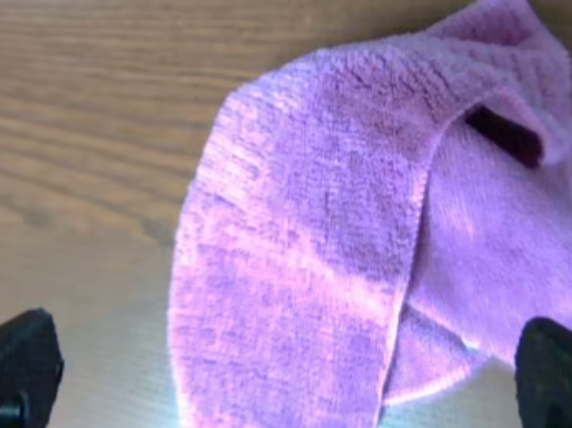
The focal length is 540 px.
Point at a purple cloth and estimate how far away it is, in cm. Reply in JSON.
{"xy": [384, 233], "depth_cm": 18.8}
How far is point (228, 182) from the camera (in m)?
0.21
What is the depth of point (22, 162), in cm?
31.5
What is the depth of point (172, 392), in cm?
26.5
